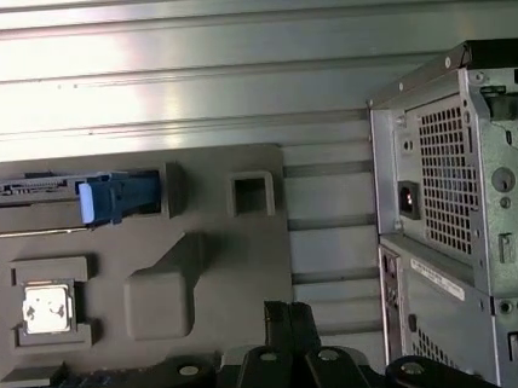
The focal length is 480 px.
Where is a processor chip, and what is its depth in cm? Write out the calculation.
Position in the image: (49, 302)
Edges: (22, 308), (72, 308)
Size in the image = 72 − 22 = 50 px
Real size ≈ 3.5 cm
Depth = focal length × real size / size in the image = 480 × 3.5 / 50 = 33.6 cm
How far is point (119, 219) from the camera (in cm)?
23.1
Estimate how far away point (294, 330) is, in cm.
13.8
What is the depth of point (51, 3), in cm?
36.4
